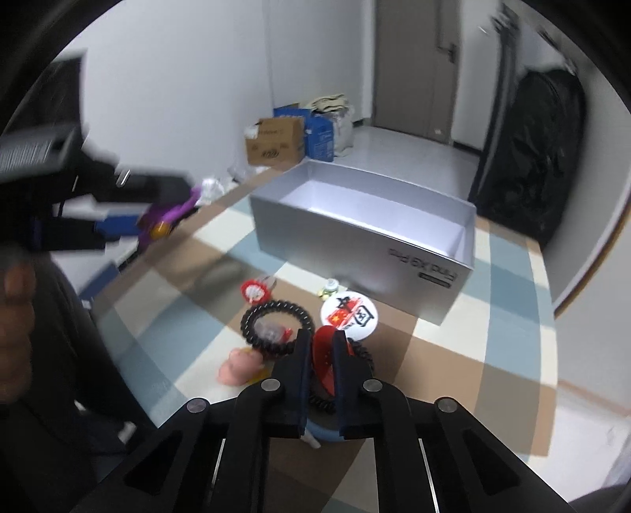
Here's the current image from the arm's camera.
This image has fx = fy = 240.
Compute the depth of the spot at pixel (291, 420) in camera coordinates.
Estimated at 0.063 m.
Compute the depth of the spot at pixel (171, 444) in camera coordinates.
Estimated at 0.047 m.
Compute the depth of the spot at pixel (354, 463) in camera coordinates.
Estimated at 0.106 m.
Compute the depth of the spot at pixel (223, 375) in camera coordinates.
Estimated at 0.137 m.
